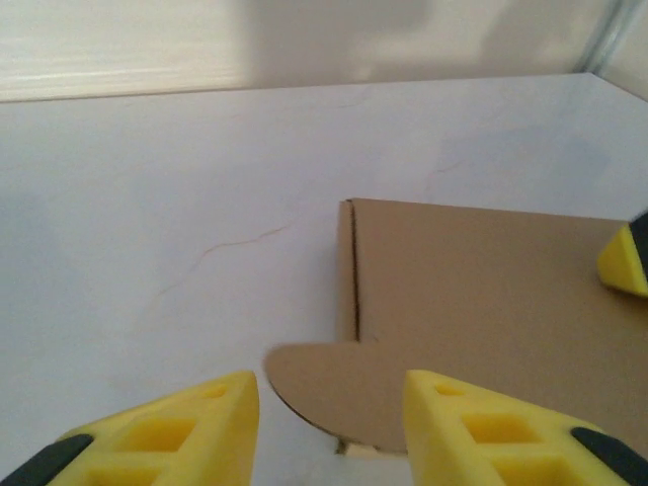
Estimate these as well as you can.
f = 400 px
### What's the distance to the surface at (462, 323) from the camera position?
Roughly 8 inches from the viewpoint.

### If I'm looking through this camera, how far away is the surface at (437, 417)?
It's about 3 inches away.

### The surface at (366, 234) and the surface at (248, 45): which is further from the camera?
I'd go with the surface at (248, 45).

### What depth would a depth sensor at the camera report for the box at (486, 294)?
Its depth is about 9 inches.

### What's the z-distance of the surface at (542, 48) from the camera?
The surface at (542, 48) sits about 27 inches away.

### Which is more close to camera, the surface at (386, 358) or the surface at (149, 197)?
It looks like the surface at (386, 358) is nearer.

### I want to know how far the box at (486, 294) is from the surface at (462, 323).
Looks like 1 inch.

